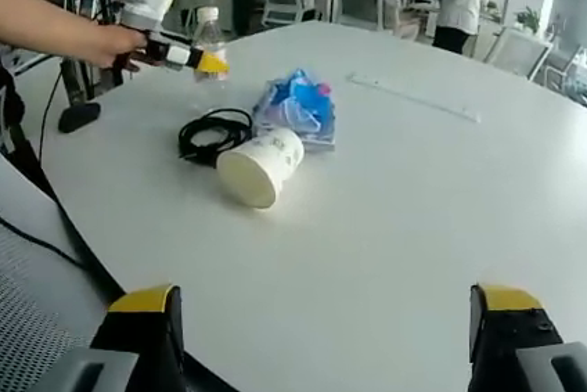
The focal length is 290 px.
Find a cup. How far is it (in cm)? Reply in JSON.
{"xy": [255, 169], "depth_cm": 28.1}
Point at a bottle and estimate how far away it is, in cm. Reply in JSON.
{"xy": [209, 38], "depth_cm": 38.4}
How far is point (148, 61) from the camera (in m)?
0.34
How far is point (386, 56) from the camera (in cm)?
81.7
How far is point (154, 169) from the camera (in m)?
0.34
